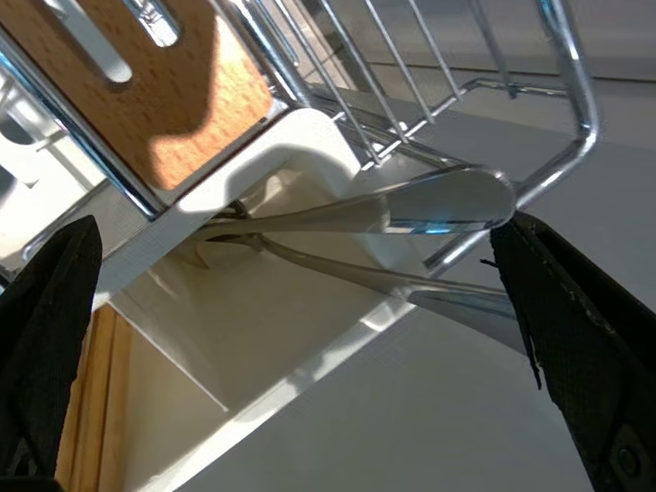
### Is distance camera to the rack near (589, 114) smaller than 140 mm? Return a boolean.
false

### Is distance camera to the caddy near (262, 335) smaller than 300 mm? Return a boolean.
true

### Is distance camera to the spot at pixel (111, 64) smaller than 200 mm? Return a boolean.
true

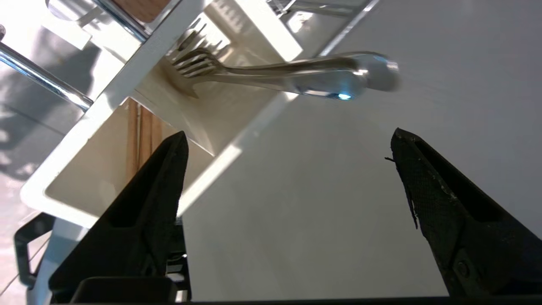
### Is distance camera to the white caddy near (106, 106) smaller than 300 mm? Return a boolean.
true

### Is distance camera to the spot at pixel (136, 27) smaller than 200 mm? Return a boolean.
true

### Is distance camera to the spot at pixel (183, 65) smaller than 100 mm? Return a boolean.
false

